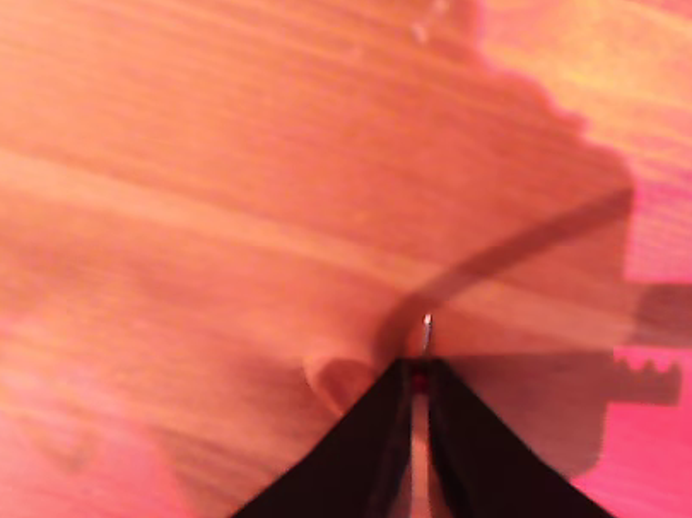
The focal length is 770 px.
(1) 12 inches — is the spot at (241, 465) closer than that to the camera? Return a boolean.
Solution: True
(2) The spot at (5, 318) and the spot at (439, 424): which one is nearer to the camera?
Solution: The spot at (439, 424)
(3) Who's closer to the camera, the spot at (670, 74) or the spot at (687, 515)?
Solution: The spot at (670, 74)
